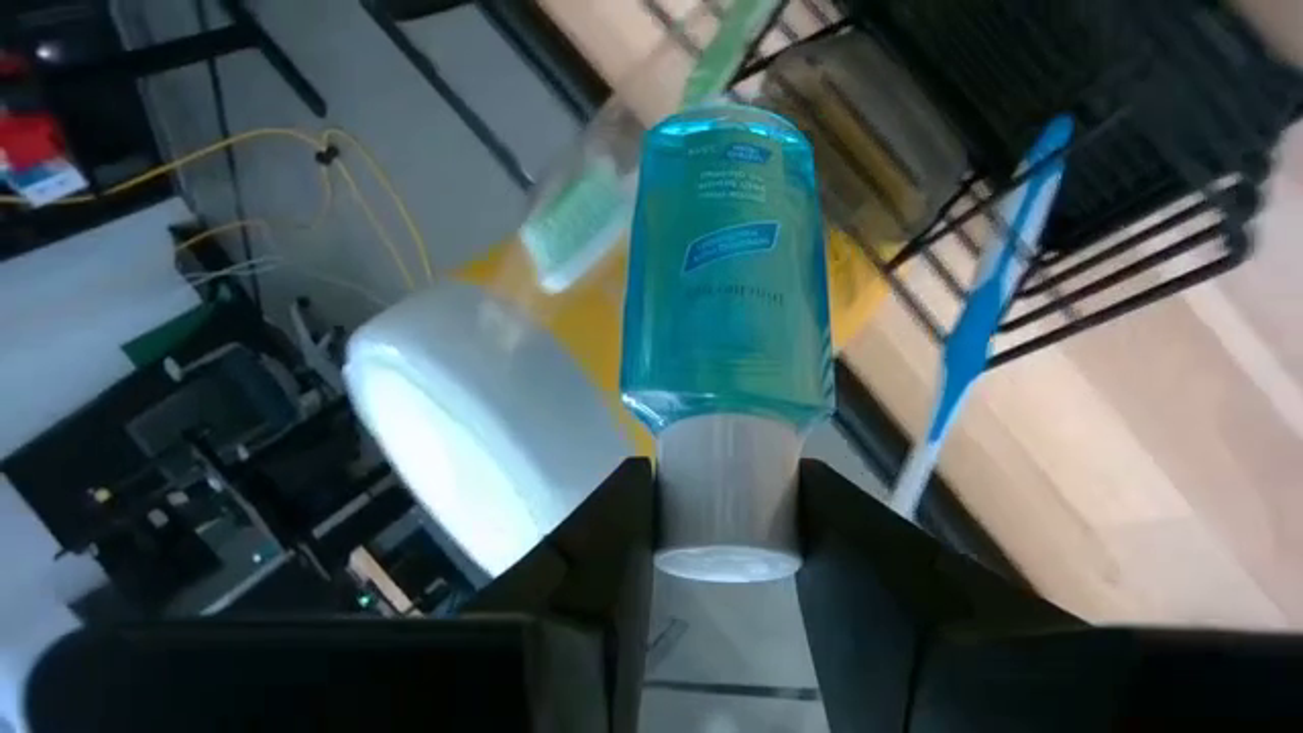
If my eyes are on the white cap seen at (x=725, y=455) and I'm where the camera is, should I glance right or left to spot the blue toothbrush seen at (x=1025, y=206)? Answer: right
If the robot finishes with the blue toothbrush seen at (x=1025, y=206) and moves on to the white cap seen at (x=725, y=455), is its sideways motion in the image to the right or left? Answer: left
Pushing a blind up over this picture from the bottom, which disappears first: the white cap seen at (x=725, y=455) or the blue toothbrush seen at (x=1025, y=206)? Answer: the white cap
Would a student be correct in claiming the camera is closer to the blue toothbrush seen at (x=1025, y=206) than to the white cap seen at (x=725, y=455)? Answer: no
